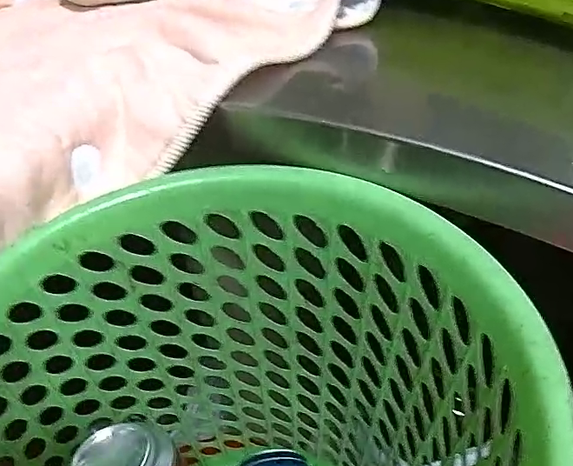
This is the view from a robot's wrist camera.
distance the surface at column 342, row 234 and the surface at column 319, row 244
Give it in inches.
0.6 inches.
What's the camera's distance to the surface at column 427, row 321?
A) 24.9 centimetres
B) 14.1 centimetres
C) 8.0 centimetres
A)
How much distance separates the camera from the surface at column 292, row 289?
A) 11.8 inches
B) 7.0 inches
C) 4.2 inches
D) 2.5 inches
A)
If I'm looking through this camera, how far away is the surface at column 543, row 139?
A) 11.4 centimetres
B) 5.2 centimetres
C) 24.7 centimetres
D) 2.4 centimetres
C)
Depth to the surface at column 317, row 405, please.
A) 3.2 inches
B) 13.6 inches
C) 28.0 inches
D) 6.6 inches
B)
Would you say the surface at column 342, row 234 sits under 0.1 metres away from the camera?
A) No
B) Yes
A)
